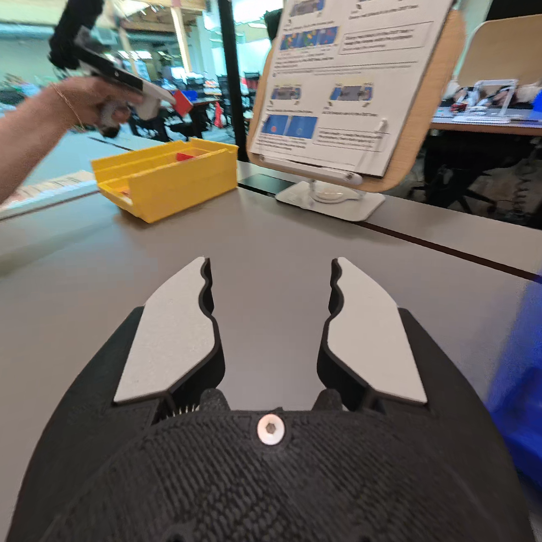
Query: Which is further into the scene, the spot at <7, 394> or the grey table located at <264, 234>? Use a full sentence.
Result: Between the spot at <7, 394> and the grey table located at <264, 234>, the more distant from the lens is the grey table located at <264, 234>.
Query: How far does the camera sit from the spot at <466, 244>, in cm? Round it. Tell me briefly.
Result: The depth of the spot at <466, 244> is 39 centimetres.
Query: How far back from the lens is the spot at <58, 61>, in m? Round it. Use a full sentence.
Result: In camera coordinates, the spot at <58, 61> has a depth of 0.36 metres.
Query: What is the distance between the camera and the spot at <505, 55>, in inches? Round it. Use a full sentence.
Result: From the viewpoint of this photo, the spot at <505, 55> is 41 inches away.
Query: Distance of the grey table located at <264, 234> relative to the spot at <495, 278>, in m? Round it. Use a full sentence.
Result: The grey table located at <264, 234> lies at a distance from the spot at <495, 278> of about 0.37 metres.
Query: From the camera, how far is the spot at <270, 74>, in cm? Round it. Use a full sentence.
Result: The distance from the camera to the spot at <270, 74> is 45 centimetres.
